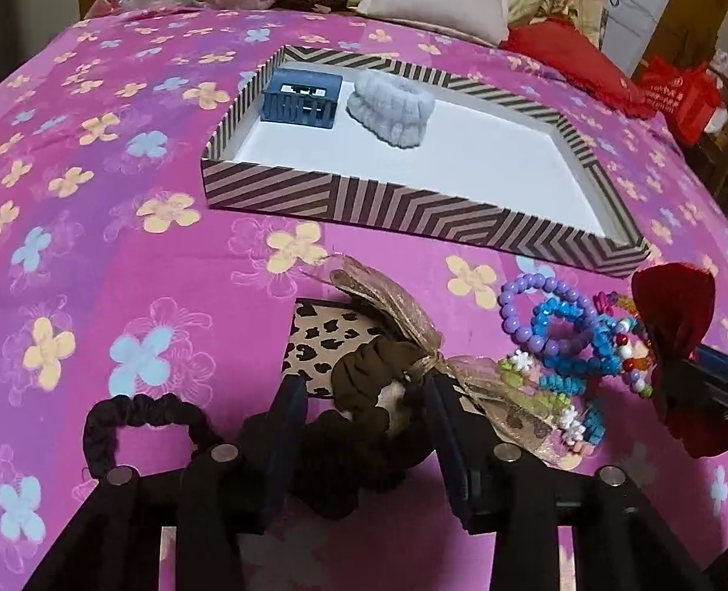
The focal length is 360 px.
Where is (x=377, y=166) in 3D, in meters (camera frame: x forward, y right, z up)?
(0.262, 0.010, 0.098)

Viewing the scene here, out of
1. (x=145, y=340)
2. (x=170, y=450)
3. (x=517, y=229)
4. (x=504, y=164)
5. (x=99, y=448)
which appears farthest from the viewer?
(x=504, y=164)

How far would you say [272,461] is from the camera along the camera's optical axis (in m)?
0.074

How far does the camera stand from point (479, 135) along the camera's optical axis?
32.3 cm

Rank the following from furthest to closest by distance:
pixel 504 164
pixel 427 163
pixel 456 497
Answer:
pixel 504 164, pixel 427 163, pixel 456 497

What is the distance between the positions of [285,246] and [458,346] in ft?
0.370

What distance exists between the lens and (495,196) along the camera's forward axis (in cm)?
27.0

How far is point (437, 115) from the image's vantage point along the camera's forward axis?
0.329 metres

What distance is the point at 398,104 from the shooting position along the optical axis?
0.815 feet

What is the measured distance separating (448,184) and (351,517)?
0.770 ft

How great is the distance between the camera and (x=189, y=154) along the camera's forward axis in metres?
0.239

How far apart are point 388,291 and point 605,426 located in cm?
15.9

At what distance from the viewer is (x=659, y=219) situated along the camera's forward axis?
33.8 cm

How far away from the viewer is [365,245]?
216 mm

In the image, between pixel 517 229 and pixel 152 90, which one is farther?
pixel 152 90

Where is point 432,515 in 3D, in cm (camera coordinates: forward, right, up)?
(13.7, 3.0, -9.7)

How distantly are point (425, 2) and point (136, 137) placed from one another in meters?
0.810

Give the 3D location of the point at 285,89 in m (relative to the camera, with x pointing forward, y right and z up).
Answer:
(0.274, -0.069, 0.179)

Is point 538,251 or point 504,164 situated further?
point 504,164

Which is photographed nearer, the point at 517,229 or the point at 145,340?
the point at 145,340

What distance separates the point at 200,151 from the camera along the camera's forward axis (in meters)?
0.244

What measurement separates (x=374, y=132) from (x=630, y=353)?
0.855 feet

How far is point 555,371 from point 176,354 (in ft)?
0.674
